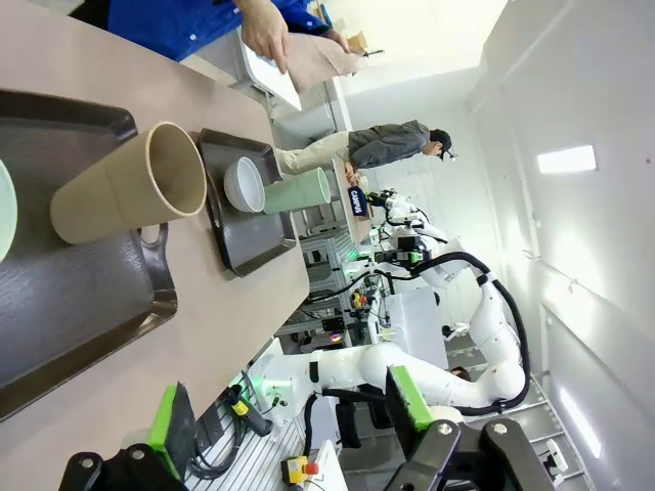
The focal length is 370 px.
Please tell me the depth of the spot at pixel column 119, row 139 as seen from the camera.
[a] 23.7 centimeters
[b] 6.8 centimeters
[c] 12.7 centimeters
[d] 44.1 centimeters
[d]
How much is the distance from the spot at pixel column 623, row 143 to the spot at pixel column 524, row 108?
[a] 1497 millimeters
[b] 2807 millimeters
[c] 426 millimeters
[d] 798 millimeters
[a]
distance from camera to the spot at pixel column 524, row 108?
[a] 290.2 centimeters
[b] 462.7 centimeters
[a]
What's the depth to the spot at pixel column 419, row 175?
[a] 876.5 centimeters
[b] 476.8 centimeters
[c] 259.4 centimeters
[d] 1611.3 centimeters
[b]
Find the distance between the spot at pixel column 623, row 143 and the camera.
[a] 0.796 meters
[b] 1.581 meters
[b]
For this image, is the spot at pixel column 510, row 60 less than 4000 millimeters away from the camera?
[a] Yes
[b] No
[a]
